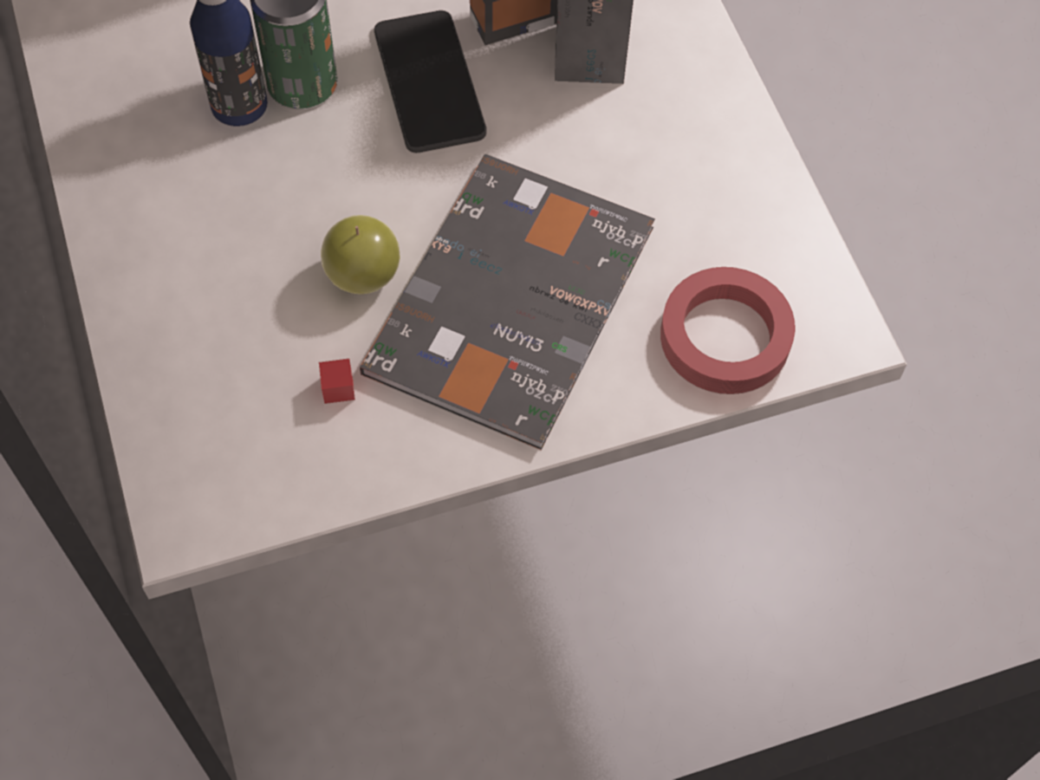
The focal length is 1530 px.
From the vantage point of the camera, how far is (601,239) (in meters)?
1.34

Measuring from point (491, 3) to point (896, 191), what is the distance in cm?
91.7

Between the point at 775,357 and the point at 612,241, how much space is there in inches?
7.04

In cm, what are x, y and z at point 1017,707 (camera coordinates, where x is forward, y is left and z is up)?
(106.7, -34.6, -22.1)

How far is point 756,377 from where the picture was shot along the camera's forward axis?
126.5 cm

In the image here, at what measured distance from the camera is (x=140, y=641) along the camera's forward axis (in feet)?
4.14

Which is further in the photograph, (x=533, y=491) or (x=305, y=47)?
(x=533, y=491)

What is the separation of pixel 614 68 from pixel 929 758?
673mm

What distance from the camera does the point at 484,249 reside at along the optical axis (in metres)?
1.33

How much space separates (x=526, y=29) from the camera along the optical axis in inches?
57.57

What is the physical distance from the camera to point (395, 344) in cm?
128.5

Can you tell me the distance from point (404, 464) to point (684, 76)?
477mm

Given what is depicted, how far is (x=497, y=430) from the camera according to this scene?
1.26m

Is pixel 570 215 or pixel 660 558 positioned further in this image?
pixel 660 558

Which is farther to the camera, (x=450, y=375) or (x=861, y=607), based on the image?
(x=861, y=607)

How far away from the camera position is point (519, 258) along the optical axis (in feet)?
4.36

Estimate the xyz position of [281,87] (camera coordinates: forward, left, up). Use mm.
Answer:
(1392, 217, 274)
